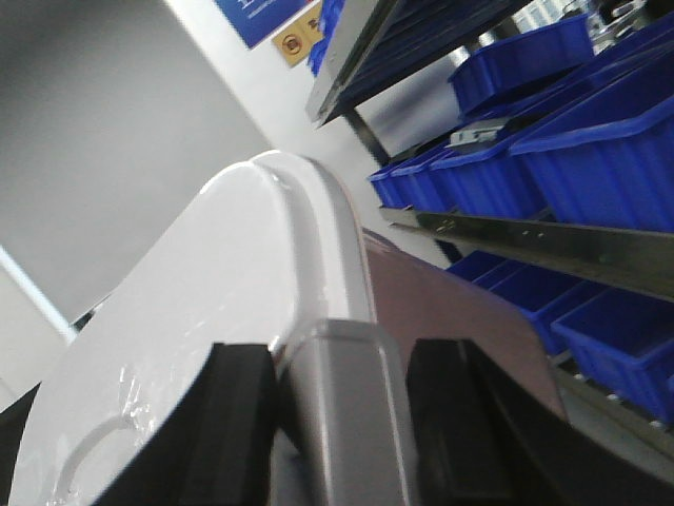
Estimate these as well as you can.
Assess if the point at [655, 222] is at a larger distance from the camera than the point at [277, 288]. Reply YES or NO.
YES
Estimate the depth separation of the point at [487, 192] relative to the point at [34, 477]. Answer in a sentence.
The point at [487, 192] is 98.1 cm farther back.
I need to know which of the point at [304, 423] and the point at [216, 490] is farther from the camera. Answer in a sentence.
The point at [304, 423] is the more distant one.
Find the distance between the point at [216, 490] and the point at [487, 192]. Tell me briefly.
roughly 119.3 cm
